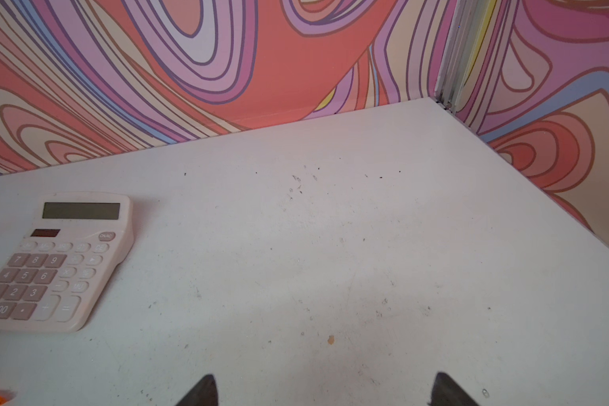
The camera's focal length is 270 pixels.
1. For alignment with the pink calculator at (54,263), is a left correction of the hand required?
yes
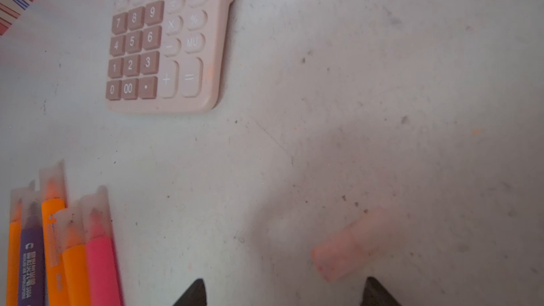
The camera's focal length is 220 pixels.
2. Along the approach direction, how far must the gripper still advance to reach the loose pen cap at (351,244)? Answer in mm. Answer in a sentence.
Ignoring sideways offset, the loose pen cap at (351,244) is ahead of the fingertips along the approach axis by 14 mm.
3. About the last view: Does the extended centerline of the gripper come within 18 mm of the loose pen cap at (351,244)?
no
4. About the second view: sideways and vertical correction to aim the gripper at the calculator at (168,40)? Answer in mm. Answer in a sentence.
You point straight at the calculator at (168,40) after moving 75 mm to the left and 89 mm up.
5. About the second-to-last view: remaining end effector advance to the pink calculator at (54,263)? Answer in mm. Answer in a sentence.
The axial distance from the jaws to the pink calculator at (54,263) is 181 mm.
